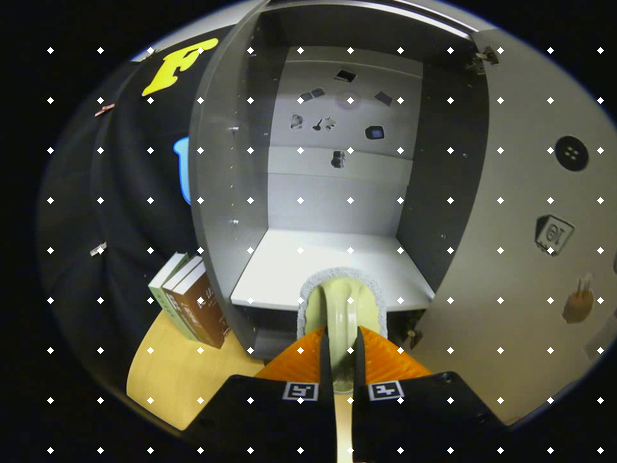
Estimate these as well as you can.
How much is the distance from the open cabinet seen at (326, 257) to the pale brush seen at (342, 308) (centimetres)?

28.7 cm

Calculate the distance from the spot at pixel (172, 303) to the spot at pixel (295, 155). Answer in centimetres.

47.3 cm

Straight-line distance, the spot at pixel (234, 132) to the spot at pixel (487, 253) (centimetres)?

37.8 cm

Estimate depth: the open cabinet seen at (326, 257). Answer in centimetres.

42.3 cm

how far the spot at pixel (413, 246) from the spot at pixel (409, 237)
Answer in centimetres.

3.7 cm

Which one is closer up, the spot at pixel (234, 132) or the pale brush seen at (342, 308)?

the pale brush seen at (342, 308)

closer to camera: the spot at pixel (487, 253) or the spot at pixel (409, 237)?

the spot at pixel (487, 253)

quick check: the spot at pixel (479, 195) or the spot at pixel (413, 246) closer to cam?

the spot at pixel (479, 195)

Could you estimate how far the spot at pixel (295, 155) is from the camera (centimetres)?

46.4 cm

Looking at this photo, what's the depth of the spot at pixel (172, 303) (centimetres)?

37.0 cm

